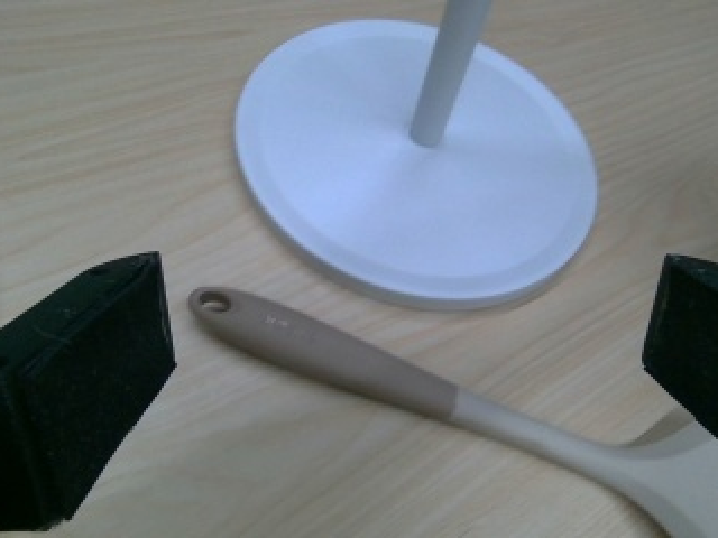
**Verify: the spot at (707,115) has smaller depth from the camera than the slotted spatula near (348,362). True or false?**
false

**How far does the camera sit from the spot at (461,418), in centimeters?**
about 20.2 centimeters

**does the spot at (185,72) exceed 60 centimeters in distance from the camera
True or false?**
false

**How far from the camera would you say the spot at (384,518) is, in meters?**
about 0.187 meters

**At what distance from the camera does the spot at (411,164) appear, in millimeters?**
about 267 millimeters

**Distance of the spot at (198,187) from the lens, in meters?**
about 0.249 meters

